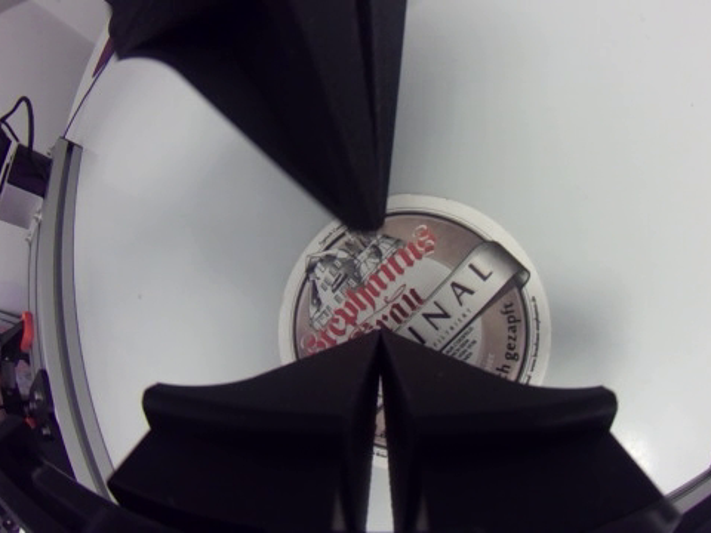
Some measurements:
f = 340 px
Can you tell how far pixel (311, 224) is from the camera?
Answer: The camera is separated from pixel (311, 224) by 138 millimetres.
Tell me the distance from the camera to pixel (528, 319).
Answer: From the look of it, pixel (528, 319) is 100 millimetres from the camera.
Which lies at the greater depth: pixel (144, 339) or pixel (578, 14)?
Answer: Between pixel (144, 339) and pixel (578, 14), the object deeper in the scene is pixel (144, 339).
